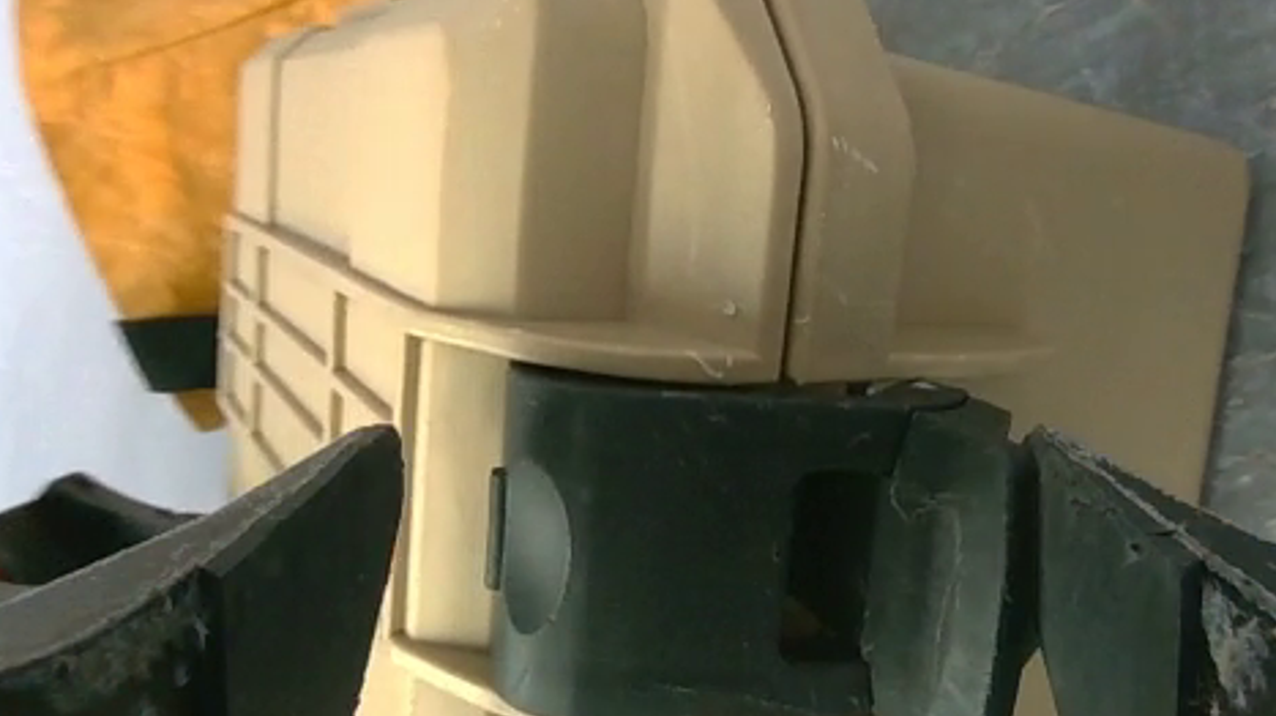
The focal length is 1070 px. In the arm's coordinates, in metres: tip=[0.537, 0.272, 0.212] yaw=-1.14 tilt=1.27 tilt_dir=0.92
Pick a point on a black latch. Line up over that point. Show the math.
Black latch: pixel (695, 545)
Going straight down, the gripper lands at: (698, 452)
Offset right in the image: about -0.004 m
Offset up in the image: about -0.014 m
Image right, in the arm's axes = (cos(yaw), sin(yaw)) = (cos(-1.14), sin(-1.14)) = (0.418, -0.909)
Image up, in the arm's axes = (-sin(yaw), cos(yaw)) = (0.909, 0.418)
Move = offset right * image right + offset up * image up = -0.004 * (0.418, -0.909) + (-0.014) * (0.909, 0.418) = (-0.014, -0.002) m
New position = tip + move = (0.537, 0.272) + (-0.014, -0.002) = (0.523, 0.270) m
Distance to move = sqrt((-0.014)^2 + (-0.002)^2) = 0.014 m
Already lined up (within 0.02 m)? 0.014 < 0.02, so yes
